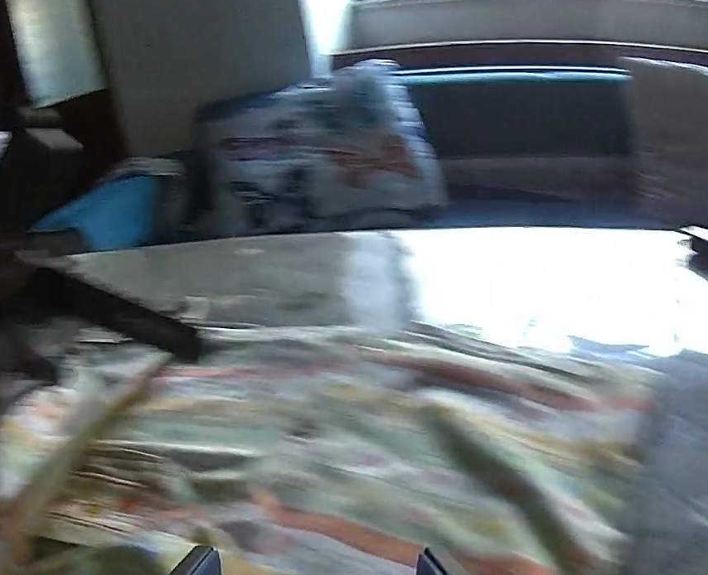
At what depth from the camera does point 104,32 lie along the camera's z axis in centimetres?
209.3

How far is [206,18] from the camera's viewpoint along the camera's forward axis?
2008 mm

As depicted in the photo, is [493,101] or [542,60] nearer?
[493,101]

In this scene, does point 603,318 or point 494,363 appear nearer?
point 494,363

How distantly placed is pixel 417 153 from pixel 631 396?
1.465m

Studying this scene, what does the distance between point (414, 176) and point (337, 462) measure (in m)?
1.459

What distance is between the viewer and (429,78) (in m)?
1.812

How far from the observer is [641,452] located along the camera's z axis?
271 millimetres

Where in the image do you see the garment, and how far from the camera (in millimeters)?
[360,451], 295 millimeters

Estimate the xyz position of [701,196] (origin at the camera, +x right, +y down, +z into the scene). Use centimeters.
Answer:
(96.9, -29.7, 152.9)

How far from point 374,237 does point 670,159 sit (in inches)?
53.49

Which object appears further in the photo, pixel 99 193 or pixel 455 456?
pixel 99 193

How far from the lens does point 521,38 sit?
2321mm

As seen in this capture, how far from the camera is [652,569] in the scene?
20.5 cm

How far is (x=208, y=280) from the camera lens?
1.821 feet

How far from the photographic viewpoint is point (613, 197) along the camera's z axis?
1739 mm

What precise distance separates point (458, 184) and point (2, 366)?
1.705 meters

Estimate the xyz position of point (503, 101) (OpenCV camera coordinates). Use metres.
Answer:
(0.445, -0.570, 1.761)
